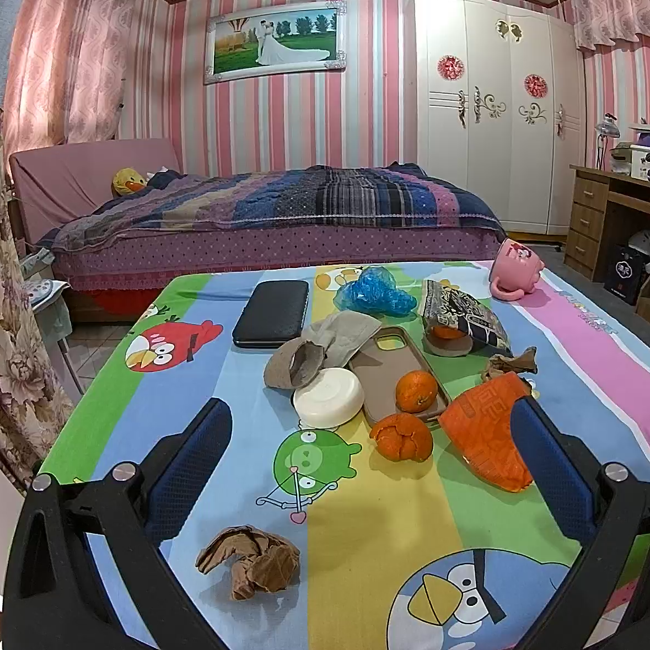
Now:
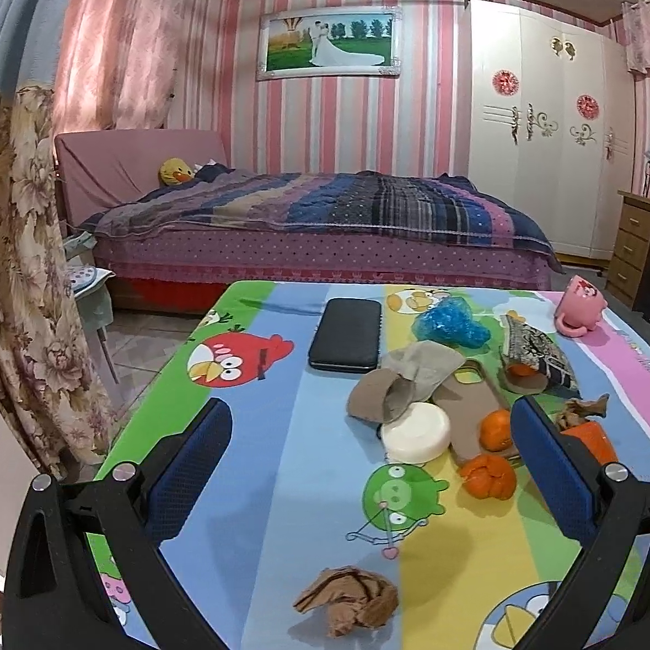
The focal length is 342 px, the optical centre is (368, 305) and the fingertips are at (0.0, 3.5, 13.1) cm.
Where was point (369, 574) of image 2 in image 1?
[263, 533]
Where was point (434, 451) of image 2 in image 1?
[344, 414]
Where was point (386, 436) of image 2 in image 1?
[297, 402]
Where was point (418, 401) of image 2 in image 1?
[331, 367]
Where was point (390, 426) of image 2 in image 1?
[301, 392]
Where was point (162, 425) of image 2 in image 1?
[101, 411]
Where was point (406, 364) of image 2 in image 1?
[322, 333]
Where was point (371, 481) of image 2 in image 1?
[282, 446]
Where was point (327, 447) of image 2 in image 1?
[243, 417]
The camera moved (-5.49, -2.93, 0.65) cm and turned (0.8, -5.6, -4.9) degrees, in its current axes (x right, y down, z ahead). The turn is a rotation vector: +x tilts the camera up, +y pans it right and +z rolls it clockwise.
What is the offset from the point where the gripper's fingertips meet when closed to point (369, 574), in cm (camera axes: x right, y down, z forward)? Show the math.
Same point in image 1: (263, 533)
Lens distortion: too large to triangulate
Depth by eye ≈ 15.0 cm
Right of the camera ≈ 0.0 cm
Down from the camera ≈ 15.4 cm
From the fingertips = (right, down, depth) - fingertips = (0.0, 15.4, 15.0) - (0.0, 3.5, 13.1) = (0.0, 11.9, 1.9) cm
Between the fingers? no
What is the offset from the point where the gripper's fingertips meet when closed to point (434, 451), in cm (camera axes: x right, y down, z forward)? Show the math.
Same point in image 1: (344, 414)
Lens distortion: too large to triangulate
Depth by eye ≈ 25.9 cm
Right of the camera ≈ 5.4 cm
Down from the camera ≈ 12.0 cm
From the fingertips = (right, down, depth) - fingertips = (5.4, 12.0, 25.9) - (0.0, 3.5, 13.1) = (5.4, 8.5, 12.8) cm
Between the fingers? no
